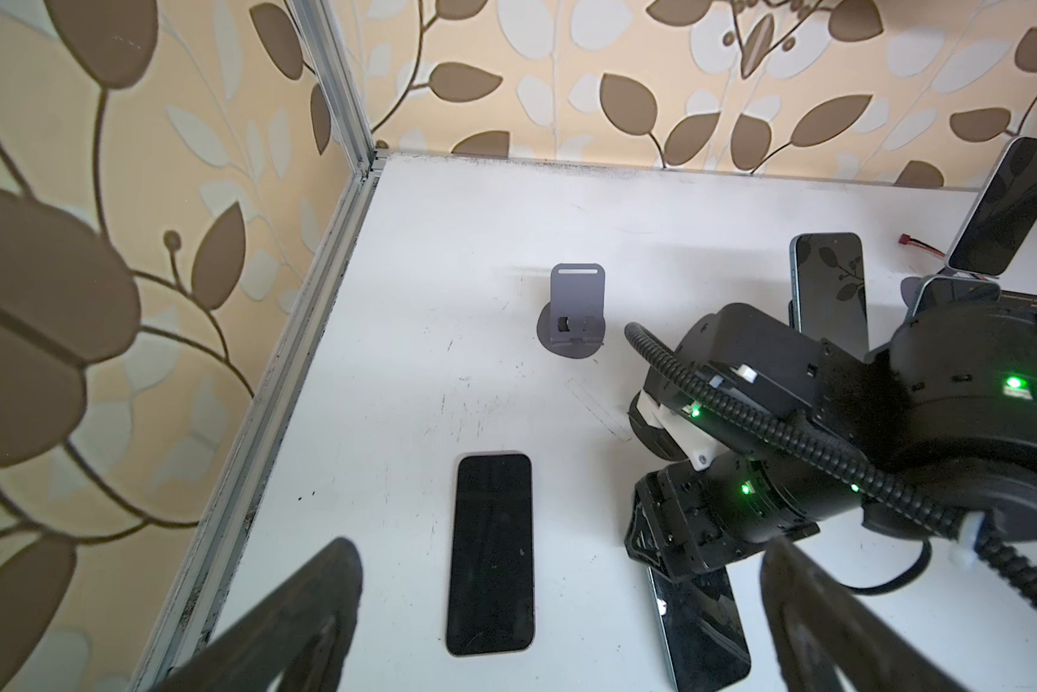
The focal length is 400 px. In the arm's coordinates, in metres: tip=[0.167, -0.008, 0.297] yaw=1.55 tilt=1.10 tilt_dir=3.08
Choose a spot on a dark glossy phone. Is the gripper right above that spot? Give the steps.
Dark glossy phone: at (490, 583)
Spot straight below the gripper: (528, 624)
Offset right in the picture ≈ -0.034 m
Offset up in the picture ≈ 0.026 m
Picture right, in the arm's axes = (cos(yaw), sin(yaw)) = (cos(1.55), sin(1.55)) = (0.021, 1.000)
Picture up, in the arm's axes = (-sin(yaw), cos(yaw)) = (-1.000, 0.021)
Move = offset right · picture right + offset up · picture up = -0.034 · (0.021, 1.000) + 0.026 · (-1.000, 0.021) = (-0.027, -0.033) m
New position = tip + move = (0.167, -0.008) + (-0.027, -0.033) = (0.140, -0.041) m
Length of the move = √((-0.027)² + (-0.033)²) = 0.043 m
Lined up (within 0.02 m)? 0.043 ≥ 0.02, so no
